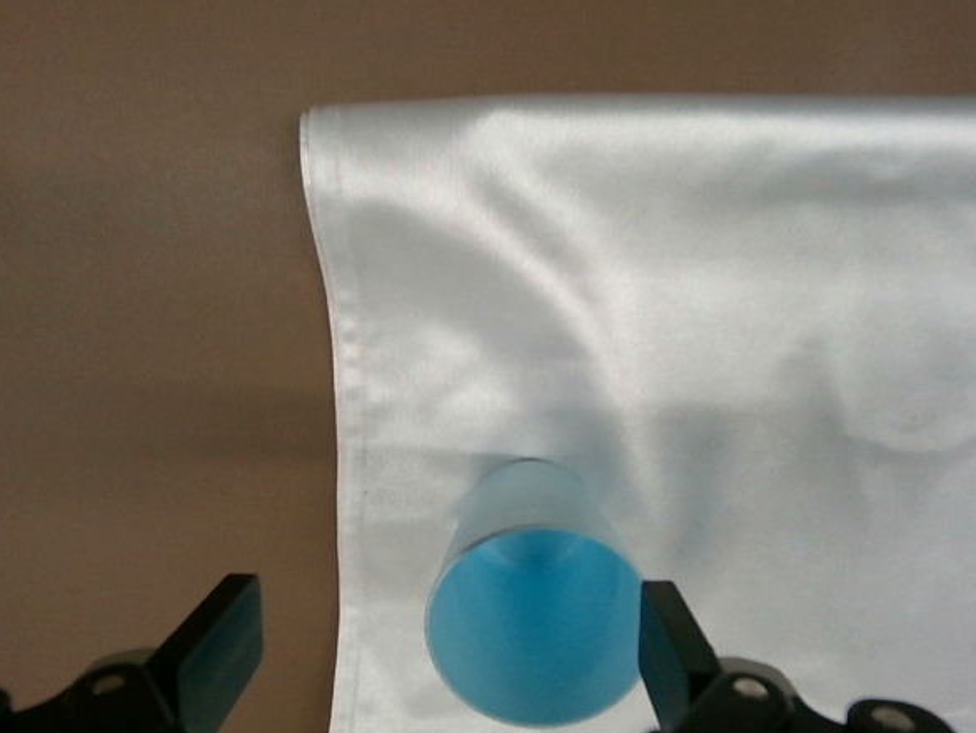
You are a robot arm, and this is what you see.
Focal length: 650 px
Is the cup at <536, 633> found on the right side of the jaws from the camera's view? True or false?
True
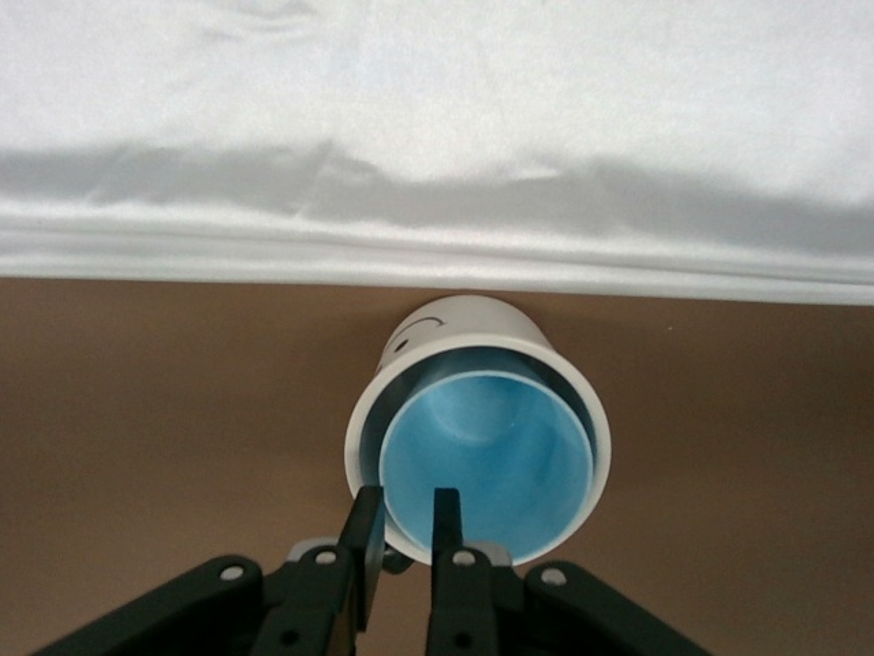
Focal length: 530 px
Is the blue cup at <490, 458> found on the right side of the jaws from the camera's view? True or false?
True
